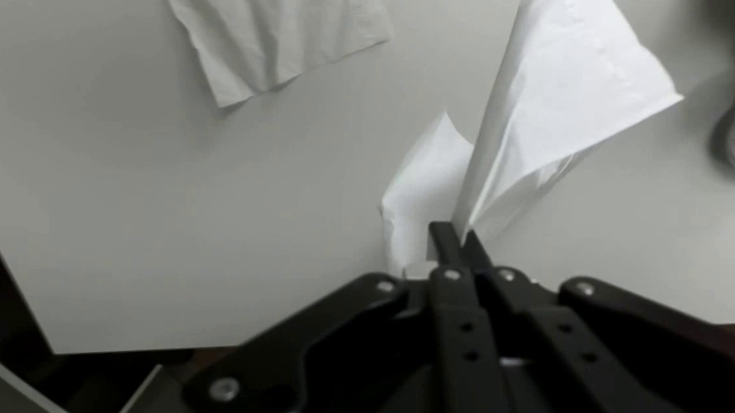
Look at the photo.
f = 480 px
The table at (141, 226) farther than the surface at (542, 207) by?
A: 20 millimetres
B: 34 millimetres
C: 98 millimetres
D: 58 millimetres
C
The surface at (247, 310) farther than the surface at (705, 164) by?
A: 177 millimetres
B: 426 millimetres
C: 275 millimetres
A
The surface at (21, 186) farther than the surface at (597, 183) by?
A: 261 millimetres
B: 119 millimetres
B
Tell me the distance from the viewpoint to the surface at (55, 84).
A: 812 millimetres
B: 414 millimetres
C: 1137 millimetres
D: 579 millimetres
D
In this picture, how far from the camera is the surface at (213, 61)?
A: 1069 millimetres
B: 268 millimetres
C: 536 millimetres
C
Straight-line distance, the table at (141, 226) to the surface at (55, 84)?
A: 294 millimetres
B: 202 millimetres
B
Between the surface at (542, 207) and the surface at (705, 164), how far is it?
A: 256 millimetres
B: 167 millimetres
B
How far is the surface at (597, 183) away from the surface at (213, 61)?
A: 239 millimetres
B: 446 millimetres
B
